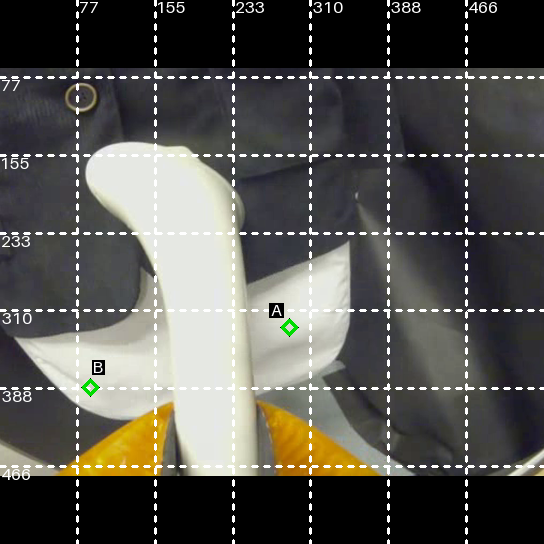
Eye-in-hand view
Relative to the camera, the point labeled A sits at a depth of thirty-two centimetres.
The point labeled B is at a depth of twenty-eight centimetres.
